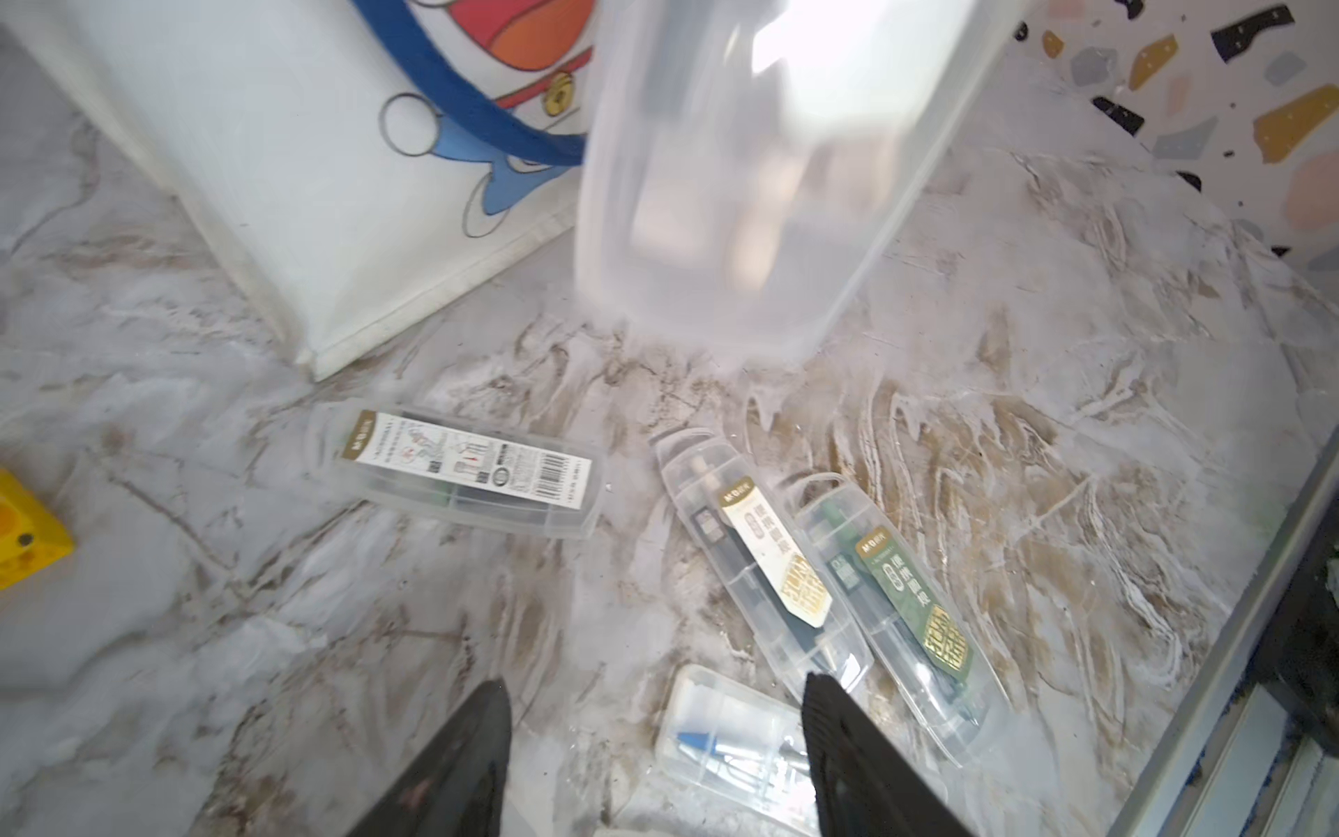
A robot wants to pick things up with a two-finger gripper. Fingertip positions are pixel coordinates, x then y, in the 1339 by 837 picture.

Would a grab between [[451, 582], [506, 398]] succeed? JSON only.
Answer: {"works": true}

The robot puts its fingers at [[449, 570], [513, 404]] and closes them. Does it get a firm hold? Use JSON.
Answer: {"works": true}

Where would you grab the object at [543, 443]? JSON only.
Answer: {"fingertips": [[459, 554], [499, 419]]}

